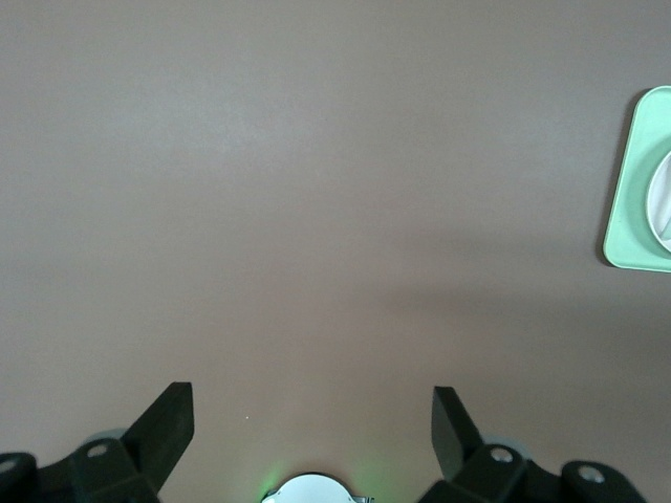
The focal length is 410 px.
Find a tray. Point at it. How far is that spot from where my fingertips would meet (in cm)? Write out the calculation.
Where the fingertips would meet: at (313, 409), depth ≈ 16.4 cm
Tray: at (632, 246), depth ≈ 62.1 cm
Forward = object depth - fingertip depth = 62.1 - 16.4 = 45.7 cm
Right of the fingertips ≈ 46.4 cm
Down from the fingertips ≈ -7.6 cm
Straight-line distance = √(forward² + right² + down²) = √(45.7² + 46.4² + (-7.6)²) = 65.6 cm
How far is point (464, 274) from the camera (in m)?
0.642
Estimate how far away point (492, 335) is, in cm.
66.0
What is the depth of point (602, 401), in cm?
67.7
